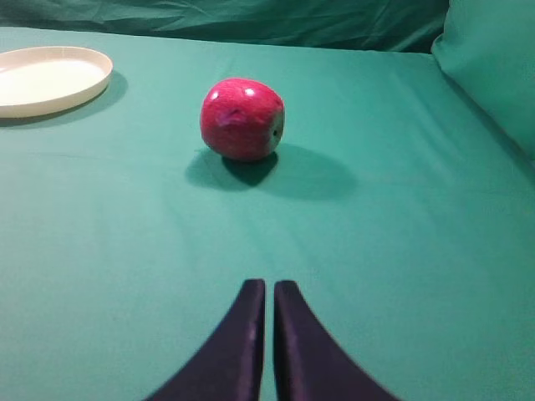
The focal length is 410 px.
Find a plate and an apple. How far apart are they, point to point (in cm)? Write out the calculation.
Plate: at (50, 78), depth ≈ 54.9 cm
Apple: at (242, 118), depth ≈ 36.4 cm
Offset in the image plane ≈ 27.7 cm
Depth offset = 54.9 − 36.4 = 18.5 cm
Total distance = √(offset in the image plane² + depth offset²) = √(27.7² + 18.5²) = 33.3 cm
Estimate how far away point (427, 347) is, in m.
0.259
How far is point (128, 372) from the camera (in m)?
0.242
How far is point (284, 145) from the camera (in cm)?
43.8
